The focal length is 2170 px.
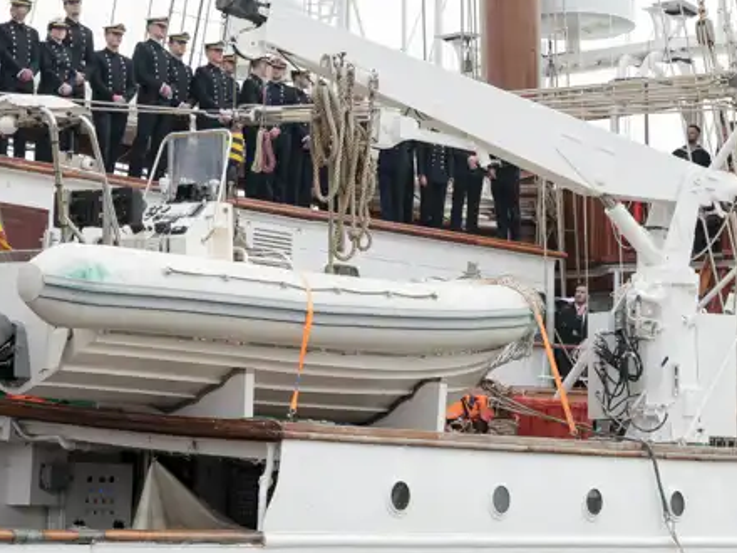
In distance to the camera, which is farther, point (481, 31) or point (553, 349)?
point (481, 31)

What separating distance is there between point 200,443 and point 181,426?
0.50 feet

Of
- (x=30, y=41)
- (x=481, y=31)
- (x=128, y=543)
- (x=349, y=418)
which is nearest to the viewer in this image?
(x=128, y=543)

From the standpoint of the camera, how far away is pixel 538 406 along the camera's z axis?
1624 cm

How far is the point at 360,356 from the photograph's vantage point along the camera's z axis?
13.4m

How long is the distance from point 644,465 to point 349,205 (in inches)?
108

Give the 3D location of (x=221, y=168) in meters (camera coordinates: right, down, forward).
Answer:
(-0.94, -0.69, 13.98)

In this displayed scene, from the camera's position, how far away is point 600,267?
67.5ft

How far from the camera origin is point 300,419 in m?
13.7

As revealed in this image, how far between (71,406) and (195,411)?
837mm

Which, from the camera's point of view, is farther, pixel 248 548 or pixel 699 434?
pixel 699 434

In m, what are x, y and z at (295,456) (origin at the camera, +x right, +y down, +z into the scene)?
(-0.42, 1.04, 12.75)

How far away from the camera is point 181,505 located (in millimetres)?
13698

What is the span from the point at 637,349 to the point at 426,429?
2373 millimetres

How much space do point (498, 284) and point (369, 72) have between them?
196 centimetres

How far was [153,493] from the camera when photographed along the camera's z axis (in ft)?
44.7

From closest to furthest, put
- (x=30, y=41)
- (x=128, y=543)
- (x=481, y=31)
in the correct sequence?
(x=128, y=543), (x=30, y=41), (x=481, y=31)

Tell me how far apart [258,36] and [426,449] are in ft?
11.4

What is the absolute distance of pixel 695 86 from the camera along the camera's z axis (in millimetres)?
17390

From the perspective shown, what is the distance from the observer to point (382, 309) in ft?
43.4

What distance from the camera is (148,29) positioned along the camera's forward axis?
19.2 metres

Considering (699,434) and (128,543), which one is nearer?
(128,543)

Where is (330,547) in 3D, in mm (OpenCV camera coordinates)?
(-216, 1583, 12878)
